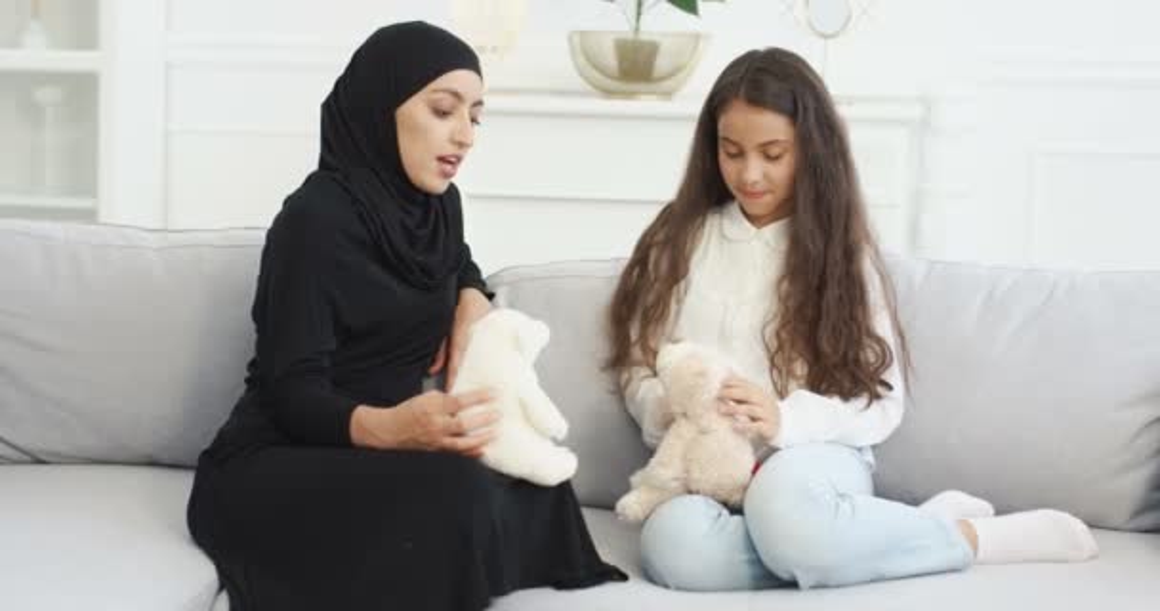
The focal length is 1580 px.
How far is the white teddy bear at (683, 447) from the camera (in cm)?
201.0
